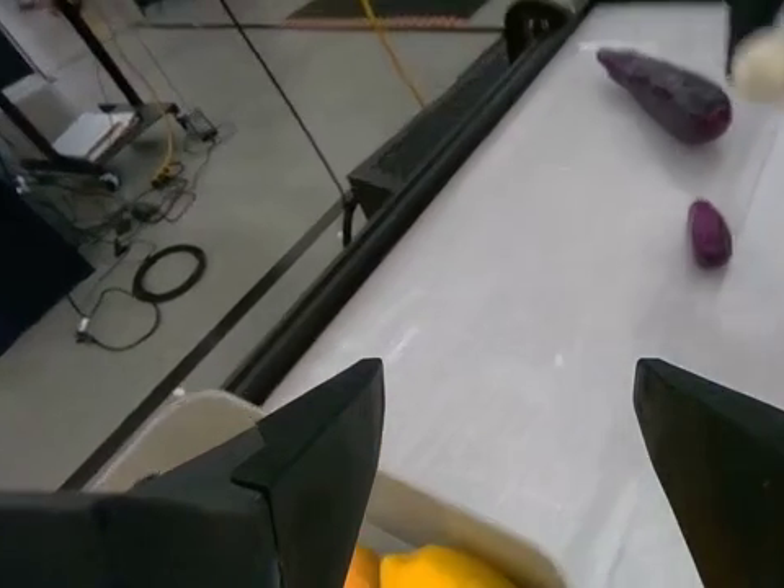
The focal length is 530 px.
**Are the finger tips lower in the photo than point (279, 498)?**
no

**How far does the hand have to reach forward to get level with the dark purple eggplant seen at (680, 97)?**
12.7 inches

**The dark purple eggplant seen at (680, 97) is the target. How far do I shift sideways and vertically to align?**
5.8 inches right; 2.5 inches up

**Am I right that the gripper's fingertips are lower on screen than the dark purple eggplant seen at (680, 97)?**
yes

